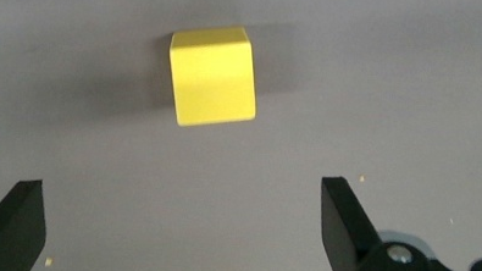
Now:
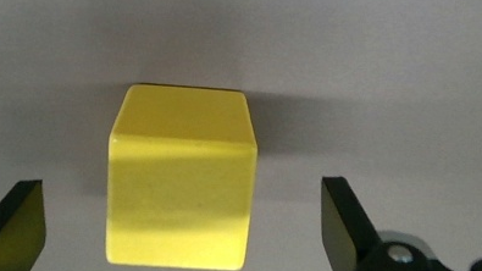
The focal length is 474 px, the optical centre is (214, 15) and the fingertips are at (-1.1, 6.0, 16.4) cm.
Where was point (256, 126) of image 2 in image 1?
[252, 40]
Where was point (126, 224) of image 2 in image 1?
[185, 98]
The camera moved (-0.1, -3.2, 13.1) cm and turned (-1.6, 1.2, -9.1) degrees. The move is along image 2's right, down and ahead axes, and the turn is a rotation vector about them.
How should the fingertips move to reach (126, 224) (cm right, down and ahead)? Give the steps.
Same point in image 1: (185, 98)
Lens distortion: small
Without the rotation = (185, 98) rotated by (1.6, -1.2, 9.1) degrees = (164, 78)
Disparity in y = 78 - 224 = -146 px
Pixels from centre = 78 - 15 = 63 px
Depth = (focal length · move down - pixels from centre · move ahead) / disparity = (474 · (-3.2) - 63 · 13.1) / (-146) = (-1516.8 - 825.3) / (-146) = -2342.1 / (-146) = 16.0 cm
Right of the camera = (x - centre x) · depth / focal length = (126 - 214) · 16.0 / 474 = -3.0 cm
Down from the camera = (y - centre y) · depth / focal length = (224 - 15) · 16.0 / 474 = 7.1 cm
Offset = (right, down, depth) - fingertips = (-3.0, 7.1, 16.0) - (-1.1, 6.0, 16.4) = (-1.9, 1.1, -0.4) cm
Between the fingers? maybe
